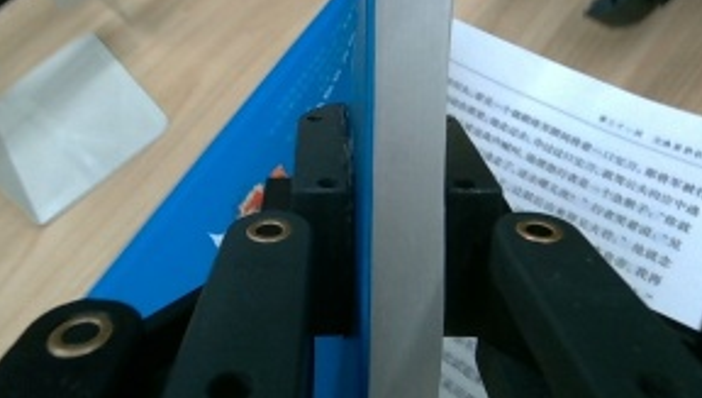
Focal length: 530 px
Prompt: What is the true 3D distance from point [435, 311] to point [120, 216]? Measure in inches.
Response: 8.5 in

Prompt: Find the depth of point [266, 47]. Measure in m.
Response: 0.294 m

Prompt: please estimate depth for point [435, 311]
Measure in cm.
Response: 7.7 cm

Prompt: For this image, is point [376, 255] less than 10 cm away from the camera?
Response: yes

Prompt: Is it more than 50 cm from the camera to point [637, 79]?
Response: no

